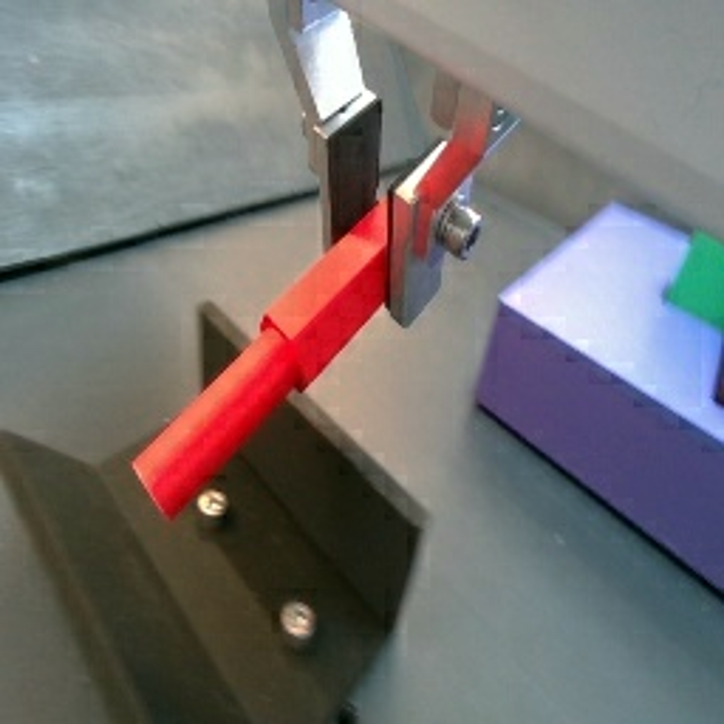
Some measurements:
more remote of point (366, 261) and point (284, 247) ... Point (284, 247).
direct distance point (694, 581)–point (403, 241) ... 19 cm.
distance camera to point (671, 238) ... 35 cm.
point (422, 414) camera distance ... 25 cm.
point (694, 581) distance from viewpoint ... 20 cm.
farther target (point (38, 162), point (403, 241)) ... Point (38, 162).
